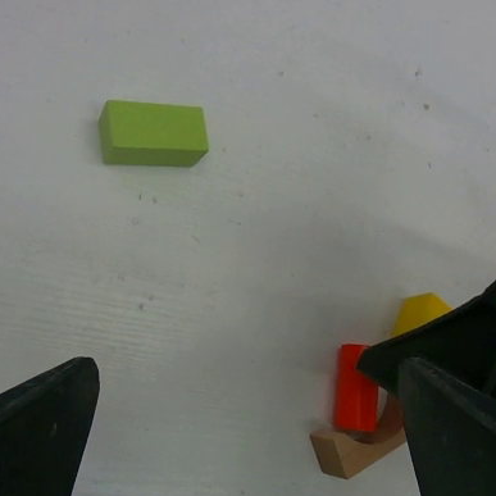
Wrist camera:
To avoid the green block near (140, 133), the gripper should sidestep right.
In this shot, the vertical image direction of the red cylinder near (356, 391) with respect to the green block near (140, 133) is down.
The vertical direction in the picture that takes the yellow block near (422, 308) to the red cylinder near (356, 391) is down.
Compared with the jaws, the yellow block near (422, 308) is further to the right in the image.
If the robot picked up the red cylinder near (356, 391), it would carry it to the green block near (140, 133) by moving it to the left in the frame.
